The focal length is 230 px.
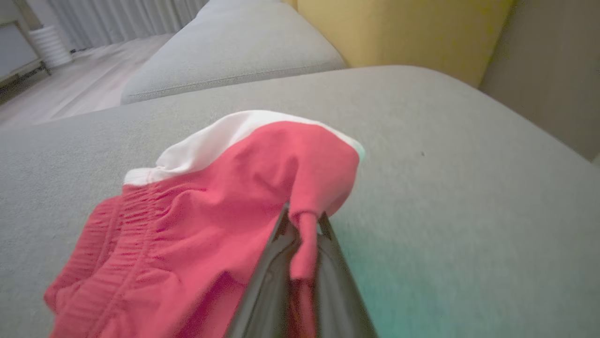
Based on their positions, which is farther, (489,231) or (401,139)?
(401,139)

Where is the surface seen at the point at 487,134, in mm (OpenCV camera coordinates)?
(180, -51, 217)

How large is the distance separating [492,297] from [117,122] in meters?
0.399

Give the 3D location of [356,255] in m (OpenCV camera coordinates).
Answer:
(0.035, 0.041, 0.141)

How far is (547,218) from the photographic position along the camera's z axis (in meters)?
0.149

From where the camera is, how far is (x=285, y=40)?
1.928 ft

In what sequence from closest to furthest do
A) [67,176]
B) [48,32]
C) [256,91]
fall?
[67,176] → [256,91] → [48,32]

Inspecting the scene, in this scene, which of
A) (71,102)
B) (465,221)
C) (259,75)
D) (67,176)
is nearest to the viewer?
(465,221)

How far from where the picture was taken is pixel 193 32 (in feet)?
2.449

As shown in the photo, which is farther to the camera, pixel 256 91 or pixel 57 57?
pixel 57 57

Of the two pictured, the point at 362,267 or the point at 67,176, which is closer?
the point at 362,267

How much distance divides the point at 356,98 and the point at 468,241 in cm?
20.2

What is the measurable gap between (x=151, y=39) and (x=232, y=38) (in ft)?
9.864

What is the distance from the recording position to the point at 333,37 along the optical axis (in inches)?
27.38

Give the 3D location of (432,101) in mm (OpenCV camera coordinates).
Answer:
(157, -103, 272)

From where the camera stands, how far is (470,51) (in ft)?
1.635

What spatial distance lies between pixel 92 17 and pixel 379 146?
416.8 cm

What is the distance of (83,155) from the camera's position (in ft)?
0.758

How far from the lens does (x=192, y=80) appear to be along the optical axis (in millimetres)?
511

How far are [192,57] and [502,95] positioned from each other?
0.745 metres

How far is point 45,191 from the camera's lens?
7.76 inches

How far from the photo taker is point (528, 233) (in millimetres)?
143

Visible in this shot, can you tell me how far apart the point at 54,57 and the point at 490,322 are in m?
3.693
